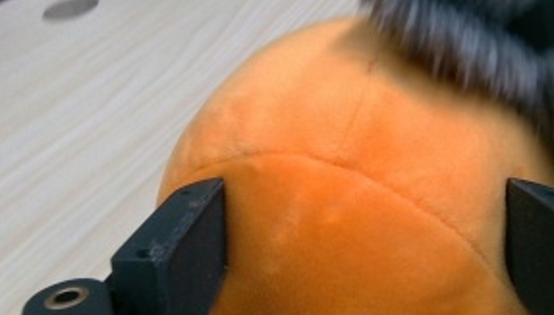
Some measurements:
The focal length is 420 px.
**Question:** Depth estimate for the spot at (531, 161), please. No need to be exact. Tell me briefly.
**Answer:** It's about 86mm away.

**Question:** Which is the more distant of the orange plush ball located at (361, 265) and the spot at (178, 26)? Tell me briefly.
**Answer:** The spot at (178, 26) sits farther back.

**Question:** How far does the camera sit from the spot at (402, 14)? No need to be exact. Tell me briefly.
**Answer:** Its depth is about 98mm.

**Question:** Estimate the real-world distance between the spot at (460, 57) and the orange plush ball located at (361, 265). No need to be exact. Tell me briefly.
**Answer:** It comes to 55mm.

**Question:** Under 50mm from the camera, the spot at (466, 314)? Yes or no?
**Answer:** No.

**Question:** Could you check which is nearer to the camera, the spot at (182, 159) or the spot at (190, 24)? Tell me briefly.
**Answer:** The nearer one is the spot at (182, 159).

